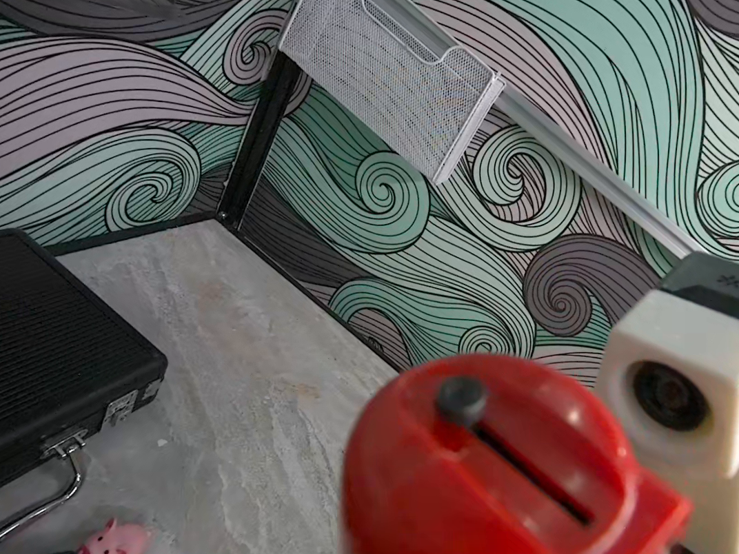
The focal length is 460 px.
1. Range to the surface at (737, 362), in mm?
About 88 mm
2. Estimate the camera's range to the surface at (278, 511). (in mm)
About 505 mm
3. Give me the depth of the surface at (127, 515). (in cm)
About 45.4 cm
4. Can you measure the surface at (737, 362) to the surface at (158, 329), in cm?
About 61.7 cm
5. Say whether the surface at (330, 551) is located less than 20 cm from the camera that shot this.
No
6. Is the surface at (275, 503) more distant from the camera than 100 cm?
No
